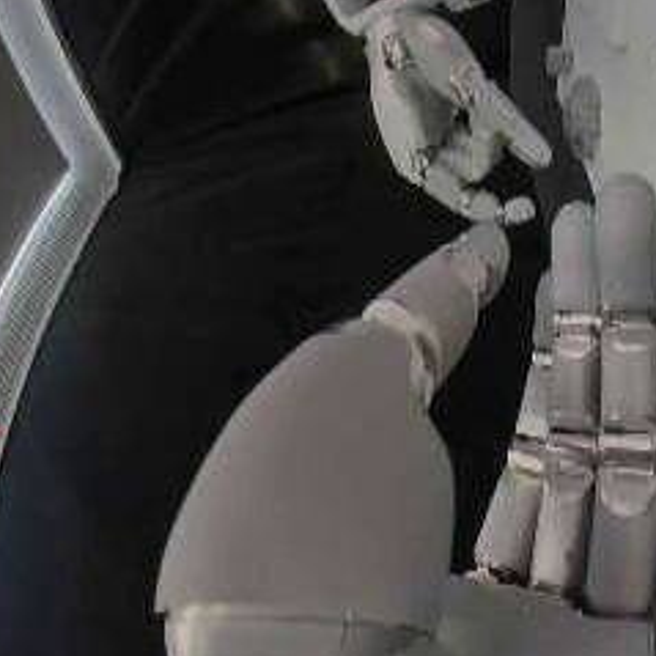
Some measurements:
I need to know which is nearer the camera, the surface at x=624, y=48 or the surface at x=580, y=83.
surface at x=624, y=48
From where this photo was taken, how far away is the surface at x=618, y=42 in centimeters?
18.2
Work out how far the surface at x=635, y=102 is from the camera's viewpoint. I need it in centimeters.
18.4
Using depth, how far is the surface at x=635, y=102 from the surface at x=618, y=42 in centimeters?
3.9
